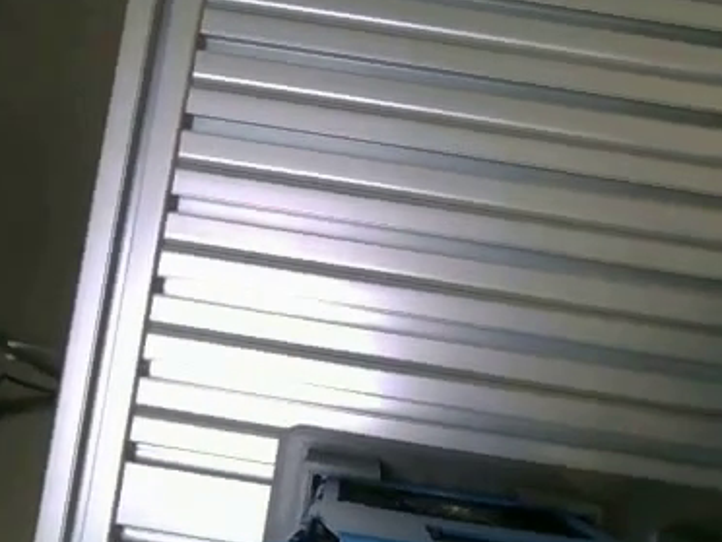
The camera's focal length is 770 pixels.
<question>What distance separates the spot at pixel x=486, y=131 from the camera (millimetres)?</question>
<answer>370 millimetres.</answer>
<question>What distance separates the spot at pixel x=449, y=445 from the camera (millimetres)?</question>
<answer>351 millimetres.</answer>
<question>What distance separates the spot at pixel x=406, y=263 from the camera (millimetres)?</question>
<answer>362 millimetres.</answer>
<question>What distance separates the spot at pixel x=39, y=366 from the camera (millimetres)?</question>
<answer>1166 millimetres.</answer>
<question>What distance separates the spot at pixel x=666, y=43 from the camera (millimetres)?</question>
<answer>374 millimetres.</answer>
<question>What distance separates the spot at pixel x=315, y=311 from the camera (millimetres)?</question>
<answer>361 millimetres.</answer>
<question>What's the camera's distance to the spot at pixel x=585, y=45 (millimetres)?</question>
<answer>375 millimetres.</answer>
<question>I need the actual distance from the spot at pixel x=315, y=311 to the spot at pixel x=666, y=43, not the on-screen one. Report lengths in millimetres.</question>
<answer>211 millimetres.</answer>
